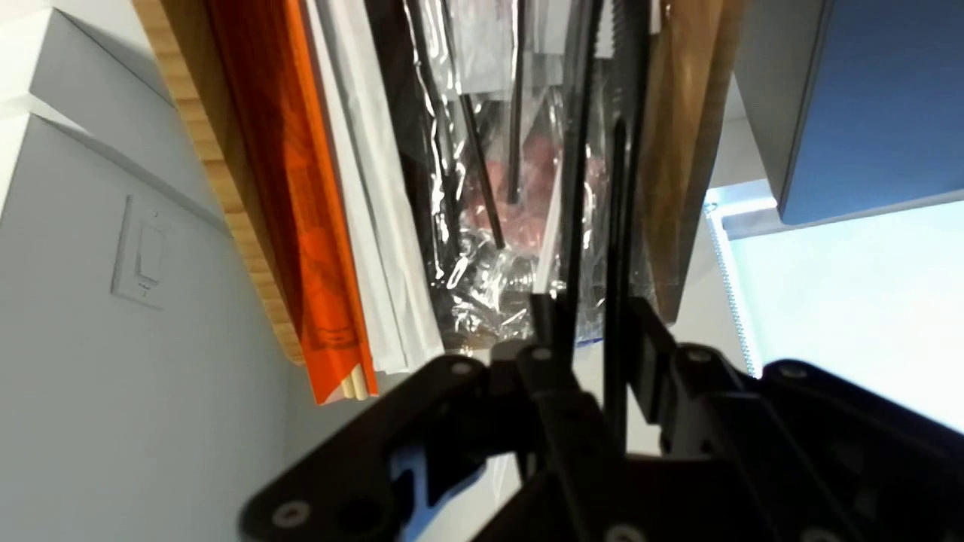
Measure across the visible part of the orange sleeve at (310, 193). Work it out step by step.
Physical size ≈ 2.9 cm
Endpoints: (260, 204), (338, 187)
Size in pixels = √((338 - 260)² + (204 - 187)²) = 80 px
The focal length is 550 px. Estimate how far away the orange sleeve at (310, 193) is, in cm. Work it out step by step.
Distance from the camera = focal length × physical size / size in pixels = 550 × 2.9 / 80 = 19.9 cm
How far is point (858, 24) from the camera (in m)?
0.19
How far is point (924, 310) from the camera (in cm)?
77.9
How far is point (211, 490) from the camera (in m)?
0.64
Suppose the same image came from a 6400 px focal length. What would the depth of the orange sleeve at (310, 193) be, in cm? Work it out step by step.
Distance from the camera = focal length × physical size / size in pixels = 6400 × 2.9 / 80 = 232.0 cm
